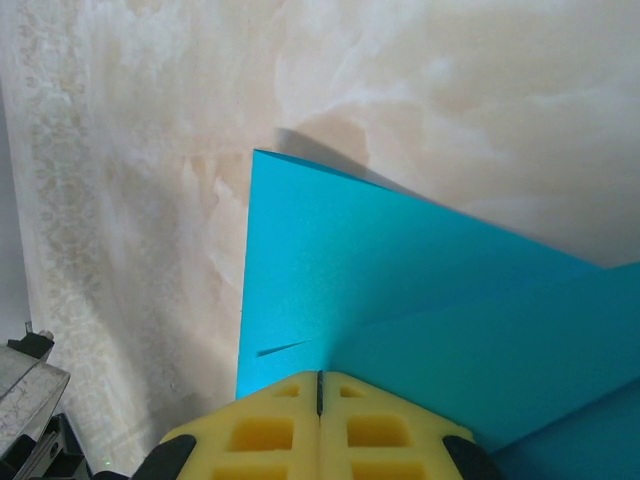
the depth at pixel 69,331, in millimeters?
335 mm
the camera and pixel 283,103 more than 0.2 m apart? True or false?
false
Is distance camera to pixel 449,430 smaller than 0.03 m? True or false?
false
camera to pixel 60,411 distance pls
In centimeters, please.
41.8 cm
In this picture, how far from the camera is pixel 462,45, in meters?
0.062 m
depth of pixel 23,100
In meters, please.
0.349 m
